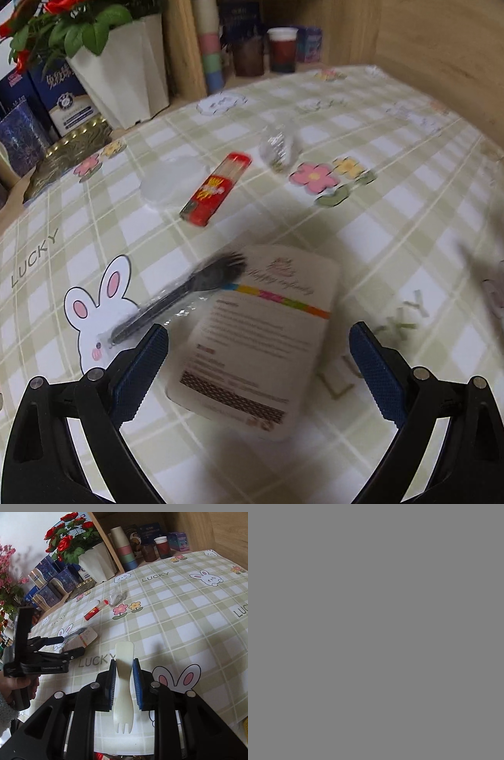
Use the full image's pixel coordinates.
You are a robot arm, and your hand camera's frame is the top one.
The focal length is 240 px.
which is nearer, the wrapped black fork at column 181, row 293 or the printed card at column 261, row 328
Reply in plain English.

The printed card, I think.

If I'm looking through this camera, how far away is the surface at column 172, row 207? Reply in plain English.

The depth is 19.0cm.

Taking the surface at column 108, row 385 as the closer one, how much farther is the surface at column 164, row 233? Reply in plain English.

Approximately 11.5cm.

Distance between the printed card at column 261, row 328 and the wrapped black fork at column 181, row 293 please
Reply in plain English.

Somewhere around 6.0cm.

